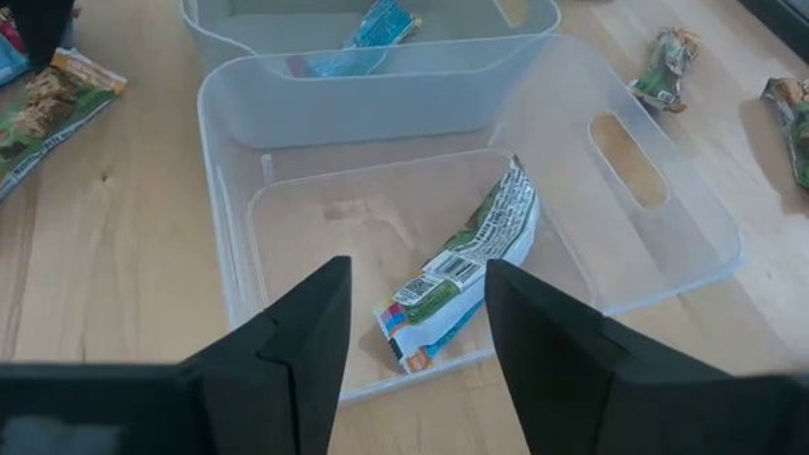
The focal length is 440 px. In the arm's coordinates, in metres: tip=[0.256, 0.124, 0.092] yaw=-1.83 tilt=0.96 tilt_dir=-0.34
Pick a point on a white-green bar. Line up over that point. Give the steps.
White-green bar: at (467, 262)
Where the gripper would land: (376, 382)
Offset right in the picture ≈ 0.040 m
Offset up in the picture ≈ 0.049 m
Picture right, in the arm's axes = (cos(yaw), sin(yaw)) = (cos(-1.83), sin(-1.83)) = (-0.256, -0.967)
Picture up, in the arm's axes = (-sin(yaw), cos(yaw)) = (0.967, -0.256)
Move = offset right × picture right + offset up × picture up = 0.040 × (-0.256, -0.967) + 0.049 × (0.967, -0.256) = (0.037, -0.051) m
Target = tip + move = (0.256, 0.124) + (0.037, -0.051) = (0.293, 0.073) m
Length of the move = √(0.037² + (-0.051)²) = 0.063 m
Lined up before moving (within 0.02 m)? 0.063 ≥ 0.02, so no
